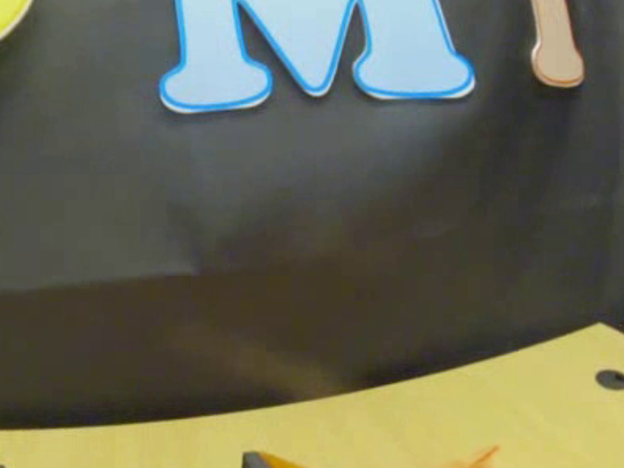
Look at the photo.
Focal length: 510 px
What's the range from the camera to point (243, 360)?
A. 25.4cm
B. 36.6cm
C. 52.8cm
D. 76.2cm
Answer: C.
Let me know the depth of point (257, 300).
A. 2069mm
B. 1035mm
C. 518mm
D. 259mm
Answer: C.
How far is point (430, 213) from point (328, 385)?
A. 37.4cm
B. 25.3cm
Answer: B.
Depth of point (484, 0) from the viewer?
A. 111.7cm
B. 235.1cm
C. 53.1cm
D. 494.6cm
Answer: C.
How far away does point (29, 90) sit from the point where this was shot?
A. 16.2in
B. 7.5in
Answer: A.
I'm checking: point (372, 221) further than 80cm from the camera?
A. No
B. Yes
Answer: A.
